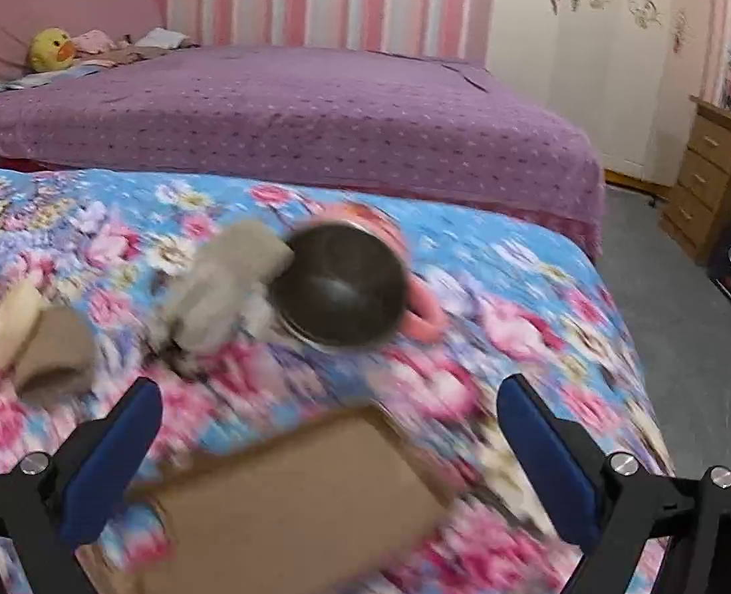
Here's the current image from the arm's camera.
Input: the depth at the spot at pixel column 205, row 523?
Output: approximately 0.139m
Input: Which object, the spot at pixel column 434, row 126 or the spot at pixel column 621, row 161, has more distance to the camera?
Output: the spot at pixel column 621, row 161
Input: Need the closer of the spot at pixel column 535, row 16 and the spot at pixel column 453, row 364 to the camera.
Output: the spot at pixel column 453, row 364
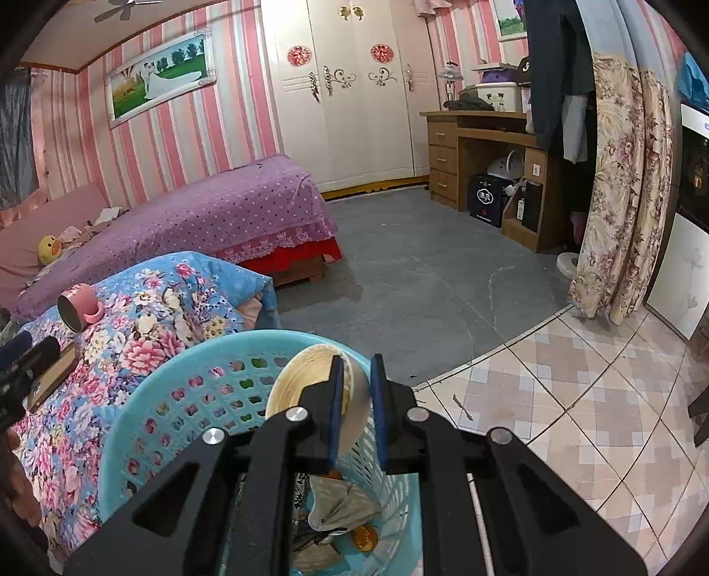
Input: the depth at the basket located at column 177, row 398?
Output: approximately 0.206m
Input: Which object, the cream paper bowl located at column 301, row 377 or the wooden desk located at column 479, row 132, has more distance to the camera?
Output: the wooden desk
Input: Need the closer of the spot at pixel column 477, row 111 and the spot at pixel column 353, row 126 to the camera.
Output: the spot at pixel column 477, row 111
